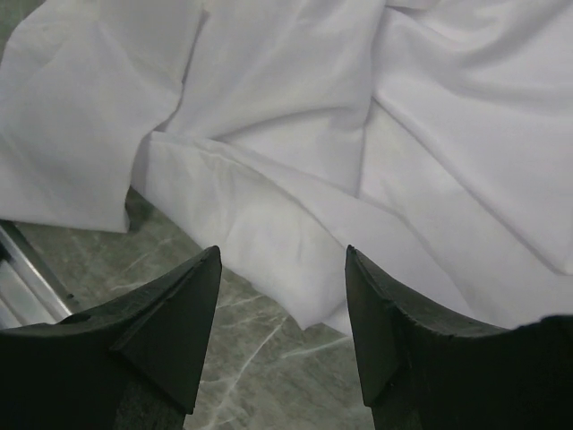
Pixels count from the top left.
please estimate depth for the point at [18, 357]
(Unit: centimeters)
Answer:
4.6
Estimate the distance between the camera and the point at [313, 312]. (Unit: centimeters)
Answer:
21.8
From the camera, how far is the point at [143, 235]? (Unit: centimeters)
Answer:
28.7
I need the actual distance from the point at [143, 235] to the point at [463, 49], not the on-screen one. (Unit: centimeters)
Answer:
27.5
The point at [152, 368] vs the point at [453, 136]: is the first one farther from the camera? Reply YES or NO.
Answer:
NO
